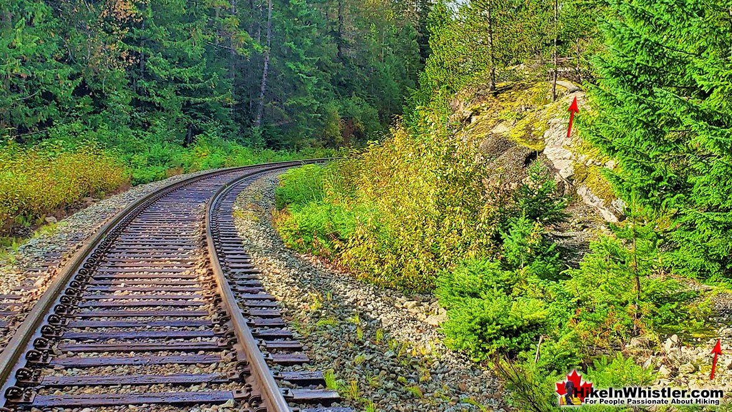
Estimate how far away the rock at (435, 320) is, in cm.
726.6
